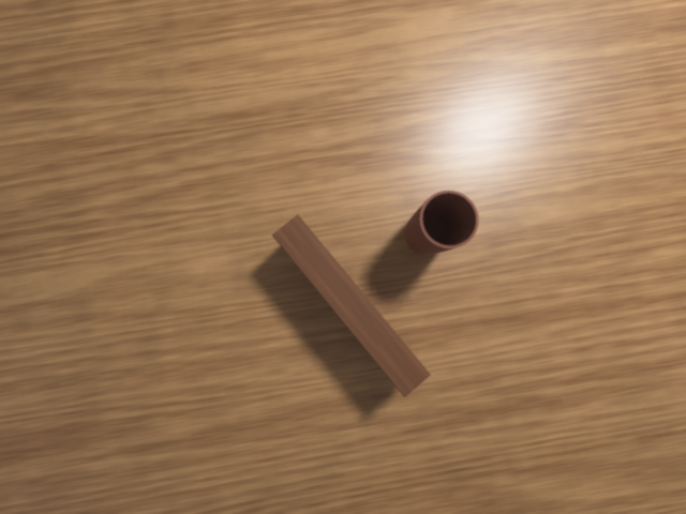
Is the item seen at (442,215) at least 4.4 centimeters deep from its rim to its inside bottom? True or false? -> true
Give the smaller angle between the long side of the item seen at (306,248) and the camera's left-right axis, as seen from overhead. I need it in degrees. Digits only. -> 50
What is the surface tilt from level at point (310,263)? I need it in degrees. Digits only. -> 0
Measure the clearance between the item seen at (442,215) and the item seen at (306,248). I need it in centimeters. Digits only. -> 7.5
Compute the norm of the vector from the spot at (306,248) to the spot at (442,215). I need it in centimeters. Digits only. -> 15.9
